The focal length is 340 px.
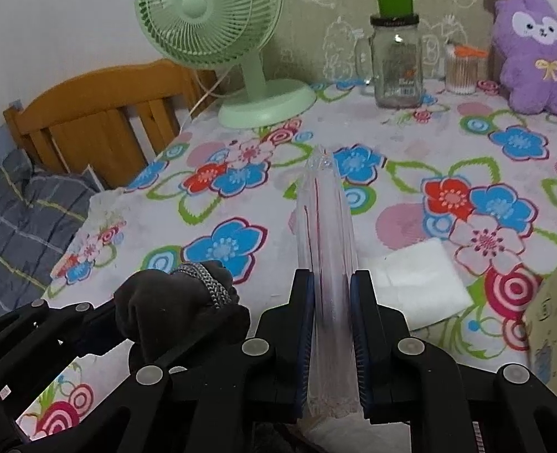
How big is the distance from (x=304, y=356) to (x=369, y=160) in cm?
33.1

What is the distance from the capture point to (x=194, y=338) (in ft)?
0.384

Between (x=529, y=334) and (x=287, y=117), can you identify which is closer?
(x=529, y=334)

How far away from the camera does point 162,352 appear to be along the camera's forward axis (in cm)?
11.6

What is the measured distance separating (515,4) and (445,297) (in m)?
0.493

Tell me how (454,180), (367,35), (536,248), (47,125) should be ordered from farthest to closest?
(47,125) > (367,35) > (454,180) > (536,248)

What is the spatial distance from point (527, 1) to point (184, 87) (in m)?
0.681

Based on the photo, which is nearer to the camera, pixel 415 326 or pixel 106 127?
pixel 415 326

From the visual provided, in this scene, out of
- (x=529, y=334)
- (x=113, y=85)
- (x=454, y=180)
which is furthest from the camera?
(x=113, y=85)

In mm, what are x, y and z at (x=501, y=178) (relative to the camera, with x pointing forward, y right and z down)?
(302, 235, -48)

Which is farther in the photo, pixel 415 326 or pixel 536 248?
pixel 536 248

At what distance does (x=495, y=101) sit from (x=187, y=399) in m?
0.553

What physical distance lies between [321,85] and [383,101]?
0.170m

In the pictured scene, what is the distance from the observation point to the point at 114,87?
723 millimetres

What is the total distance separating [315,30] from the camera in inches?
21.50

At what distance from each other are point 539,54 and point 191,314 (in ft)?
1.746

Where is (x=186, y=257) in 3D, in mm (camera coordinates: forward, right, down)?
(328, -91, 32)

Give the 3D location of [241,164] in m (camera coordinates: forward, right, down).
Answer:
(0.437, -0.049, -0.080)

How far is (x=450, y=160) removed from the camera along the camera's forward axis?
13.60 inches

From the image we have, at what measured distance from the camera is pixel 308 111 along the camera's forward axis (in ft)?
1.710

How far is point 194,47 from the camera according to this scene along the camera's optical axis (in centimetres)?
40.8

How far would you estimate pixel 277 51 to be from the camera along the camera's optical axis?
0.596 metres

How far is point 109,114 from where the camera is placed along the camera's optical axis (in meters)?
0.791
